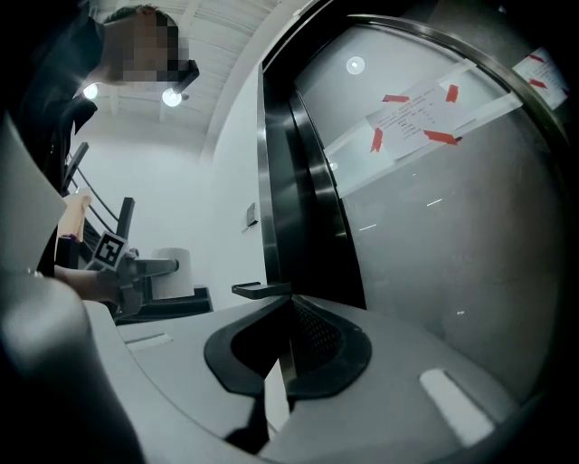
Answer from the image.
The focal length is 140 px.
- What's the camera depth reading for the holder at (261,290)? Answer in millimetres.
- 246 mm
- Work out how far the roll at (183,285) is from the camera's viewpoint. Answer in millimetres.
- 220 mm
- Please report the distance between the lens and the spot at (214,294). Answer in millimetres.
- 1336 mm
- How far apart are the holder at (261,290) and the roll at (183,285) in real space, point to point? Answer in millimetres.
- 163 mm
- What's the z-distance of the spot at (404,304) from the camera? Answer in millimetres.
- 279 mm
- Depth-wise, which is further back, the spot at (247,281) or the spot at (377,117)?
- the spot at (247,281)
